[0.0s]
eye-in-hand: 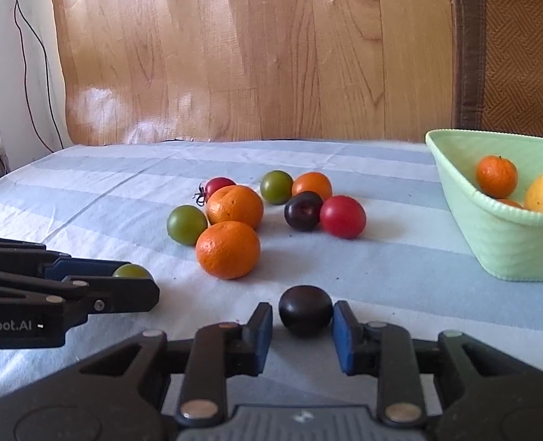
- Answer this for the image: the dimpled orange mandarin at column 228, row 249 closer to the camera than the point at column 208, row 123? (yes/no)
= yes
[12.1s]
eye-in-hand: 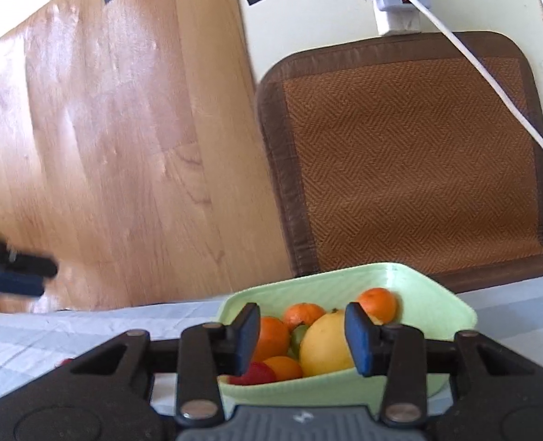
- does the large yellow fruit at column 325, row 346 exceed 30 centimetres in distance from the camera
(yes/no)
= no
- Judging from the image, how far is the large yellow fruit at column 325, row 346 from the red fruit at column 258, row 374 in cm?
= 4.4
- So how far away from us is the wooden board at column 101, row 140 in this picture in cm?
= 49.0
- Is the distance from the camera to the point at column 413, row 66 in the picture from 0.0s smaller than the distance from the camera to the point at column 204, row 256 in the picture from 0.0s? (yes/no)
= no
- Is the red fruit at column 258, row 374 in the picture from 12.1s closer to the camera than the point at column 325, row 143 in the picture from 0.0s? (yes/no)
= yes
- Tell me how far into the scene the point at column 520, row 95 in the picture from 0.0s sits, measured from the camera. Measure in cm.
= 31.6
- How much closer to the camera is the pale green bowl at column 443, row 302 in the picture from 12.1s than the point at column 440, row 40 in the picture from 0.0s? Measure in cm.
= 11.8
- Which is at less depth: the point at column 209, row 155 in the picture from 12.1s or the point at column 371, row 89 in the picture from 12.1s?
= point at column 371, row 89 in the picture from 12.1s
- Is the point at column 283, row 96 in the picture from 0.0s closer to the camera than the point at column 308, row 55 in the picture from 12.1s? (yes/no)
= no
